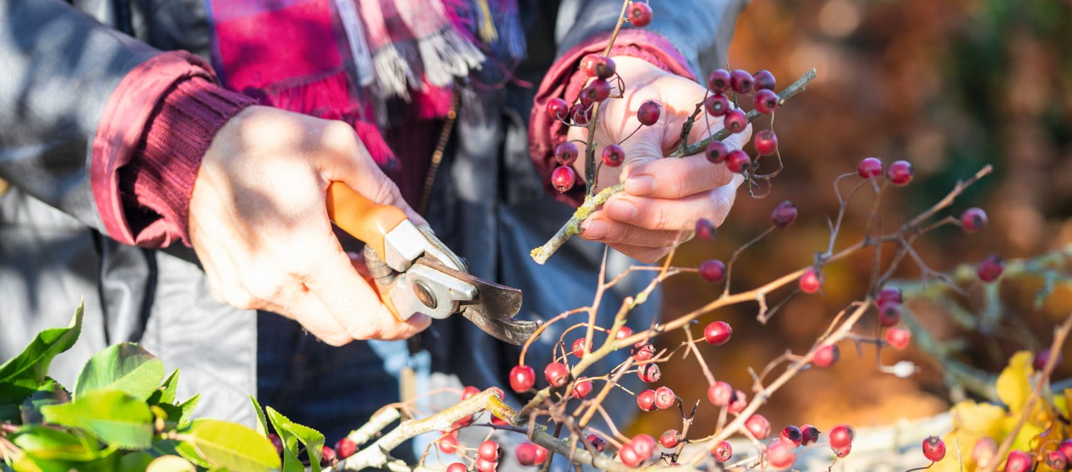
> Estimate the distance that separates the pink ribbed cuff at x=571, y=87 and the pruning shears at x=424, y=269.
a) 0.560m b) 0.144m c) 0.284m d) 0.073m
b) 0.144m
> How far back from the lens is the pruning shears?
a) 1.010m b) 1.975m c) 0.517m
c) 0.517m
> Can you estimate how long the pink ribbed cuff at x=571, y=87 is?
a) 0.091m b) 0.157m c) 0.466m d) 0.271m
a) 0.091m
